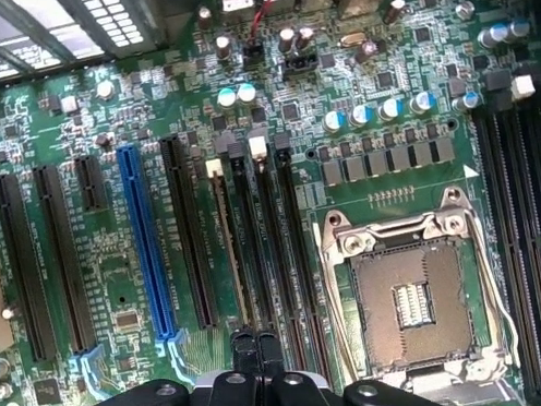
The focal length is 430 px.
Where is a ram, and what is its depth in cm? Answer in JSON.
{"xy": [228, 243], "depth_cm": 20.0}
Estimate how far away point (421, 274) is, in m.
0.20
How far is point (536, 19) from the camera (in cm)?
19.4
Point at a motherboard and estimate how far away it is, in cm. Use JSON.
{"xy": [101, 275], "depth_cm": 20.7}
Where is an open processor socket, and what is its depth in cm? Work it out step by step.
Location: (409, 302)
Edges: (403, 218), (436, 389)
Apparent span = √((436 − 403)² + (389 − 218)²) = 174 px
Actual span ≈ 8.1 cm
Distance = focal length × actual span ÷ apparent span = 430 × 8.1 ÷ 174 = 20.0 cm
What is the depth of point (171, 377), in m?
0.21
